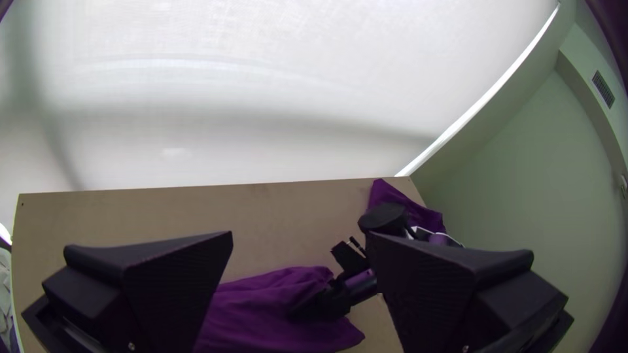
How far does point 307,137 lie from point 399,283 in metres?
0.511

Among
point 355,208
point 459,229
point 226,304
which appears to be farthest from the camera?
point 459,229

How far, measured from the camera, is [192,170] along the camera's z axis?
501 mm

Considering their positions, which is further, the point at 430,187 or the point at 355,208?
the point at 430,187

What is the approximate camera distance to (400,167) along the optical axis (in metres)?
1.031

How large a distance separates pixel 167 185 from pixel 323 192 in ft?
1.310

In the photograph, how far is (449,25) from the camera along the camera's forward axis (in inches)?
13.41

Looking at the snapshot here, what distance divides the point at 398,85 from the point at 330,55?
0.233m

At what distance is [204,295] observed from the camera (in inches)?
2.98

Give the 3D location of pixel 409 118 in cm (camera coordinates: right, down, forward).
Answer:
(36.6, -20.4, 65.7)

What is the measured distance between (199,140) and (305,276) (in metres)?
0.340

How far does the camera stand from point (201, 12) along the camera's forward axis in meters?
0.222

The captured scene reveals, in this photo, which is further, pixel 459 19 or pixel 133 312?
pixel 459 19

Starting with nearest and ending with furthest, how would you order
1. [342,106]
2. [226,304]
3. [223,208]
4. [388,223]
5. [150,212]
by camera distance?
[388,223]
[226,304]
[150,212]
[223,208]
[342,106]

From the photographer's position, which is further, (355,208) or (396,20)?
(355,208)

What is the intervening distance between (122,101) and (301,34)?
0.319 meters

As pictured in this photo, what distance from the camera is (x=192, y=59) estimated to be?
281 millimetres

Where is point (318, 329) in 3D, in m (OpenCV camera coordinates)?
(0.038, 0.271, 0.344)

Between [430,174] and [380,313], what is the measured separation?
1324mm

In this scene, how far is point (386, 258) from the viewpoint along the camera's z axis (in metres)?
0.087

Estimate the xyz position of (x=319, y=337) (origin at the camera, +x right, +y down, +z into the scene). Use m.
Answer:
(0.039, 0.284, 0.336)

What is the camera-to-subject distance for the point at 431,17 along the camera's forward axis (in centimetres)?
31.9

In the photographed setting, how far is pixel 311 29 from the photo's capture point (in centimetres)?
30.7
